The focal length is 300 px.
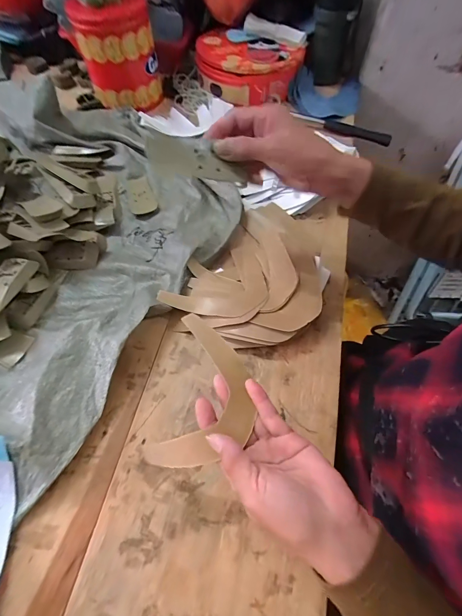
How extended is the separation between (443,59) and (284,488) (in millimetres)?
907

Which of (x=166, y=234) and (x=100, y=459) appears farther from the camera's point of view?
(x=166, y=234)

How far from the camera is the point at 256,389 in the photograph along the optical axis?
279mm

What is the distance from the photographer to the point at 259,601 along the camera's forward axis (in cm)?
28.1

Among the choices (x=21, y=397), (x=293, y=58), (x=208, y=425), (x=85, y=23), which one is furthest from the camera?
(x=293, y=58)

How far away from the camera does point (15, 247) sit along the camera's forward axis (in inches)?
16.37

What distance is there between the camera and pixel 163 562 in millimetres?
296

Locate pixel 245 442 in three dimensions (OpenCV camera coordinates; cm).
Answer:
(1.3, 11.8, 26.5)

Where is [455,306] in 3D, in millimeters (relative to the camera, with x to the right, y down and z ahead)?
(778, -5, 1048)

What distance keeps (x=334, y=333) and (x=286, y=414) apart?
13.5 cm

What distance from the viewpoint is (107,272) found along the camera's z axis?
45.2cm

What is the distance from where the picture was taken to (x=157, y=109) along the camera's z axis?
26.09 inches

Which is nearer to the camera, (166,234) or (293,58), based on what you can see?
(166,234)

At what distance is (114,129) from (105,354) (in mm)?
468

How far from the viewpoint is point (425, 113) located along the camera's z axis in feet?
2.495

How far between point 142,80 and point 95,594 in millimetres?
817

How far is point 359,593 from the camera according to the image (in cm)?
19.5

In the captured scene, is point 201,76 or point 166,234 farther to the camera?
point 201,76

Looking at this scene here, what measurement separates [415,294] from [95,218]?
3.154ft

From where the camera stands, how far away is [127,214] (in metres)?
0.516

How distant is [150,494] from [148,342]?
177 millimetres

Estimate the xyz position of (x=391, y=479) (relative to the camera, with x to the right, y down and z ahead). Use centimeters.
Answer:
(14.9, 15.9, 28.1)

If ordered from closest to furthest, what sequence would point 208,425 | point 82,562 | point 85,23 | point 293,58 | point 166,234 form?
point 208,425, point 82,562, point 166,234, point 85,23, point 293,58
